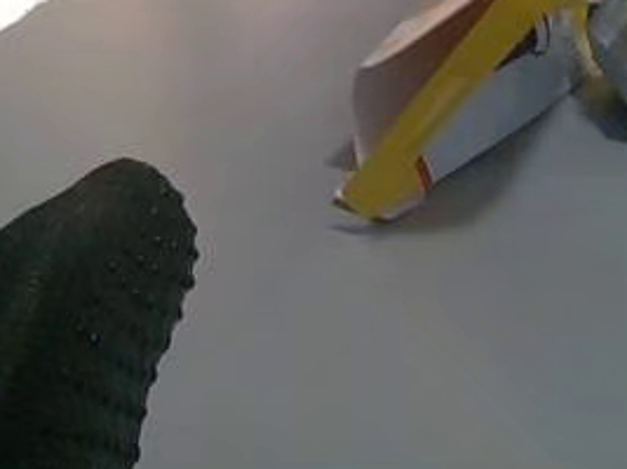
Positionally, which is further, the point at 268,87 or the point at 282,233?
the point at 268,87

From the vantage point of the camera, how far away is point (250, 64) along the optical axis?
1.514 feet

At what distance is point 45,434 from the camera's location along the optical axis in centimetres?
7.0

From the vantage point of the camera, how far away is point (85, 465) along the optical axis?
0.076 metres

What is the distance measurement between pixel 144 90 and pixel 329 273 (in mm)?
178

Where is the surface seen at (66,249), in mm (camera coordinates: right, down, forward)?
(-20, 1, 80)

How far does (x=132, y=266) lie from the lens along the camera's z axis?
8.7cm

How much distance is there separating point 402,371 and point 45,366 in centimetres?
19.7

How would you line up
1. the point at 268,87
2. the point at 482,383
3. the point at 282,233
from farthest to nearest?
the point at 268,87 > the point at 282,233 > the point at 482,383

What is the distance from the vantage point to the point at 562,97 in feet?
1.303

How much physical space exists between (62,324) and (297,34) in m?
0.437

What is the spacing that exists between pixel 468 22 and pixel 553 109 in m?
0.099

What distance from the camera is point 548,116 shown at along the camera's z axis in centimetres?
38.5

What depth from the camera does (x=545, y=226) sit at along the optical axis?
12.41 inches

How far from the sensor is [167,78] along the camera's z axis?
0.452m

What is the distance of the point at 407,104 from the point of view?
0.330m

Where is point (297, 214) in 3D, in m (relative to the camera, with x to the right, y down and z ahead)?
(-0.005, -0.007, 0.331)

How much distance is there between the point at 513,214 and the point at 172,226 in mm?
241

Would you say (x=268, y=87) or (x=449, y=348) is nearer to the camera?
(x=449, y=348)

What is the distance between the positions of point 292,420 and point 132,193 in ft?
0.542

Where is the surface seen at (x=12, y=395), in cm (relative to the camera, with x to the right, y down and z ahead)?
(-2.0, 1.0, 6.7)

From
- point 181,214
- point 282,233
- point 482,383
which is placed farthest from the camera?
point 282,233
